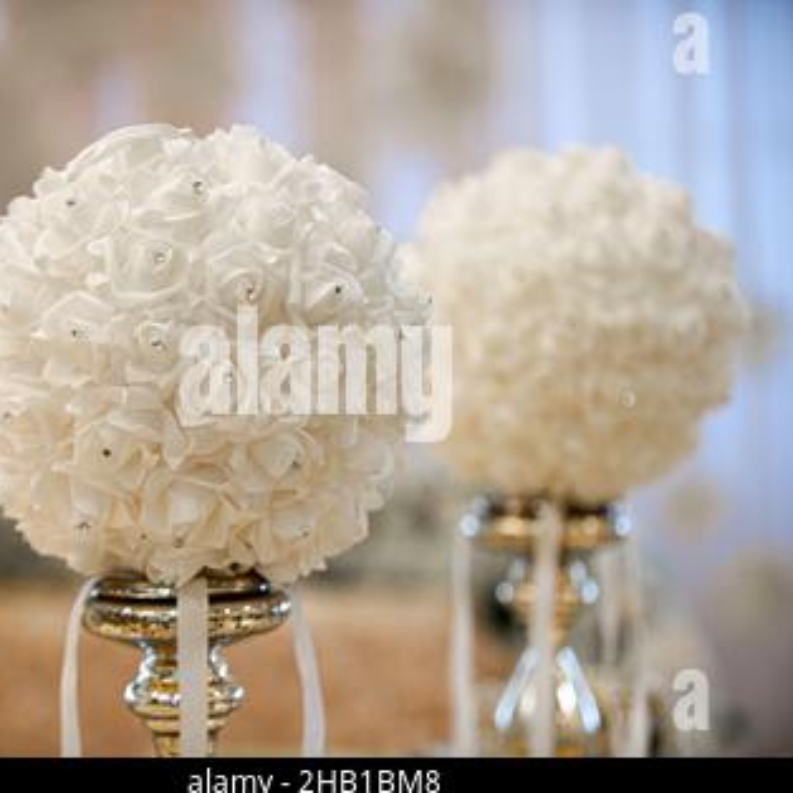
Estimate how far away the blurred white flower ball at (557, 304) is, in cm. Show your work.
Edges: (577, 148), (577, 500)
Real size ≈ 30.8 cm
Size in pixels = 500 - 148 = 352 px
Focal length ≈ 1360 px
Distance from the camera = focal length × real size / size in pixels = 1360 × 30.8 / 352 = 119.0 cm
